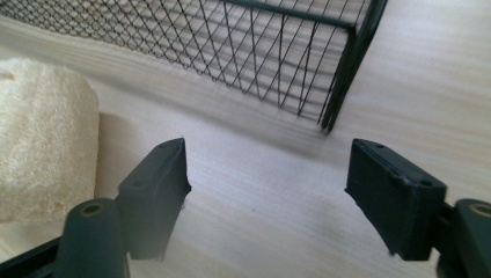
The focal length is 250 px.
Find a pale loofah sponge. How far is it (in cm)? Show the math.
Location: (48, 97)
Opposite edges: (49, 66), (49, 219)
Size in the image = 219 - 66 = 153 px
Real size ≈ 8.2 cm
Distance from the camera = focal length * real size / size in the image = 250 * 8.2 / 153 = 13.4 cm
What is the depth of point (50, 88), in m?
0.13
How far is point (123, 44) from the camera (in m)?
0.21
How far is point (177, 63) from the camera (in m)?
0.20
